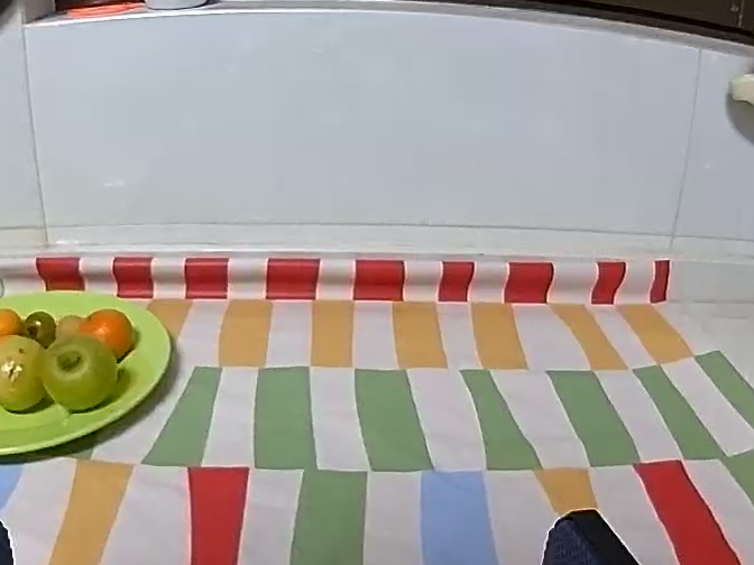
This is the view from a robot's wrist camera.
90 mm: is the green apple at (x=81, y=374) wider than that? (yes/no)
no
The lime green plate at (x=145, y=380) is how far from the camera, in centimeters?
The depth is 46.3 cm.
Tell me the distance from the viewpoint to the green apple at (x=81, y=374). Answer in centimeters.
Roughly 42.3 cm from the viewpoint.
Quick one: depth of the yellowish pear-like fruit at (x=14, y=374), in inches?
That's 17.0 in.
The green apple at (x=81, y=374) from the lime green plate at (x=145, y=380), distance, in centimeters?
~5.3 cm
